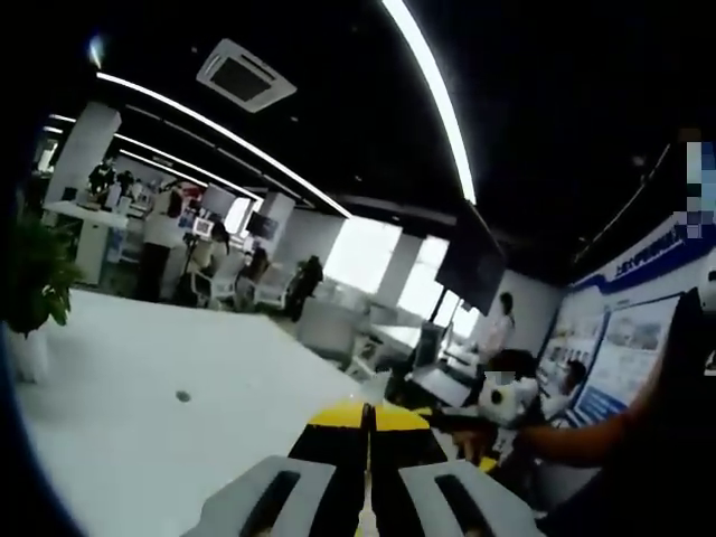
Q: Looking at this photo, what's the depth of the point at (263, 105) (feet)? Leave out the unit.
A: 5.5
Q: Looking at this photo, what's the depth of the point at (345, 233) (feet)? Leave out the unit.
A: 19.4
Q: Looking at this photo, what's the depth of the point at (472, 122) (feet)? Leave out the unit.
A: 5.6
Q: Looking at this photo, what's the depth of the point at (225, 206) (feet)? Leave out the unit.
A: 8.9
